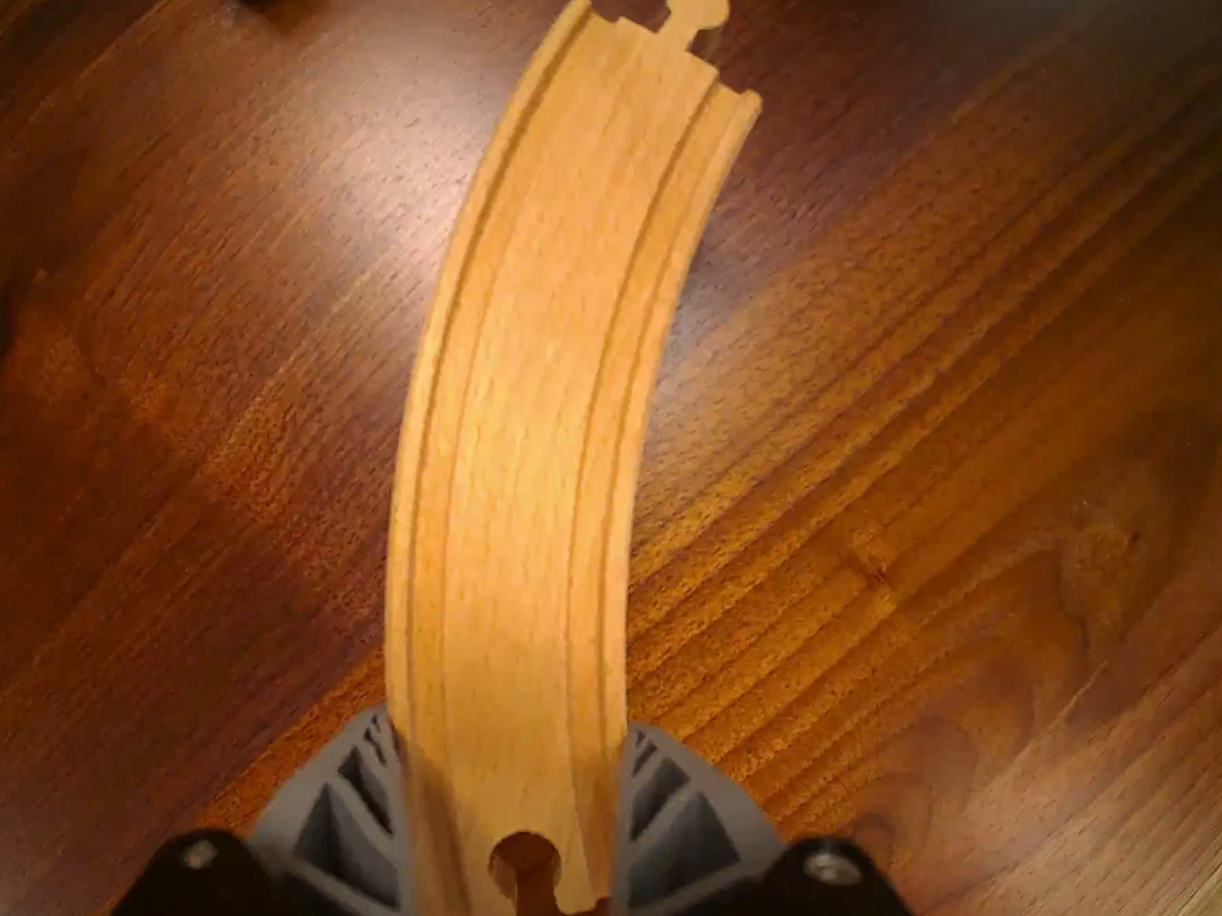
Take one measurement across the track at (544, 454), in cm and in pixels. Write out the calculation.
Real size ≈ 3.9 cm
Endpoints: (404, 427), (637, 472)
Size in pixels = √((637 − 404)² + (472 − 427)²) = 237 px
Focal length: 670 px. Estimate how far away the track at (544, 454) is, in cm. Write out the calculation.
Distance = focal length × real size / size in pixels = 670 × 3.9 / 237 = 11.0 cm
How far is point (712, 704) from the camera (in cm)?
15.2
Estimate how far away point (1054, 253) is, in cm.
14.5
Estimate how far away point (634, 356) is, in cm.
11.0
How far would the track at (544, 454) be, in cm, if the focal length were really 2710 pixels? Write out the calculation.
Distance = focal length × real size / size in pixels = 2710 × 3.9 / 237 = 44.6 cm
